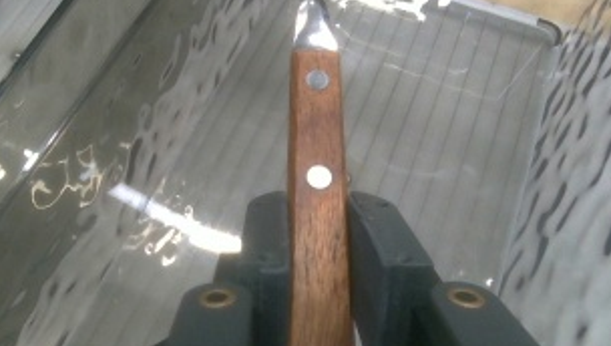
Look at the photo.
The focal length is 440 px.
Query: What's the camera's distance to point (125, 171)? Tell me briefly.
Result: Around 0.158 meters.
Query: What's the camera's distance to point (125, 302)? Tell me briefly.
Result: Around 0.168 meters.
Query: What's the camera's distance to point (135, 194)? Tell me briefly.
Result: Around 0.172 meters.
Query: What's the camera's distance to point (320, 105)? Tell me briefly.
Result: Around 0.105 meters.
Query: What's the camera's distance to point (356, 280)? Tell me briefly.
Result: Around 0.086 meters.
